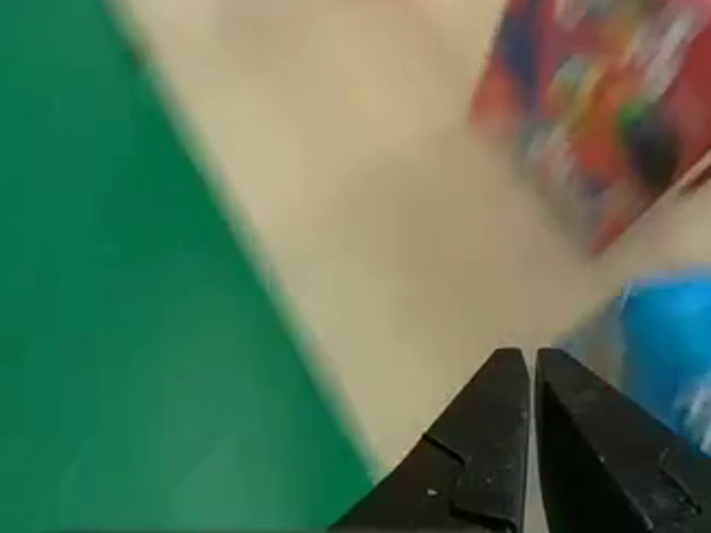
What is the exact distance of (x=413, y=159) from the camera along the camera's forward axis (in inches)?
10.12

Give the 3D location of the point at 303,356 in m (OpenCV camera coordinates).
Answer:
(-0.025, 0.047, 0.381)

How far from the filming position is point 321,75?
0.27m

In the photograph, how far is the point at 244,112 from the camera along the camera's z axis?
26.1 cm

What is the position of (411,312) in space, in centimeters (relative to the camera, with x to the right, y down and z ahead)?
(1.9, 1.5, 23.9)

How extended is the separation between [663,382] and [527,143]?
134 millimetres

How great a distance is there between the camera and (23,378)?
0.38 m

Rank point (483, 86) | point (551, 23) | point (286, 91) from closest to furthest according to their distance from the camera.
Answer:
point (551, 23), point (483, 86), point (286, 91)

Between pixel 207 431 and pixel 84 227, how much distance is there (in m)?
0.13

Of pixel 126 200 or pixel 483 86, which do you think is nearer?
pixel 483 86

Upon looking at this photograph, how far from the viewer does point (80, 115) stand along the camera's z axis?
424 mm

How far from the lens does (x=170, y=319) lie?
38.7 cm

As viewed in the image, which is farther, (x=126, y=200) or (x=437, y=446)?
(x=126, y=200)

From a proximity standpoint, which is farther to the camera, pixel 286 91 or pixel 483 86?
pixel 286 91

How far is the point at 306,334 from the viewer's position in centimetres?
23.6

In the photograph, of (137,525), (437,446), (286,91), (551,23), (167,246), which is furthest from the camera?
(167,246)

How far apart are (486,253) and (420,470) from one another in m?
0.18

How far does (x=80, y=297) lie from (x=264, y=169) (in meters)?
0.18

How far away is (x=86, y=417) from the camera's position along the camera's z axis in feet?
1.22

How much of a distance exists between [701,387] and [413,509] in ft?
0.24

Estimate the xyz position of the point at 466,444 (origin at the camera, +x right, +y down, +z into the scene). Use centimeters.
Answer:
(1.1, 1.8, 7.2)

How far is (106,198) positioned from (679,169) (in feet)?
1.03

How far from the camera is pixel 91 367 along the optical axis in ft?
1.24
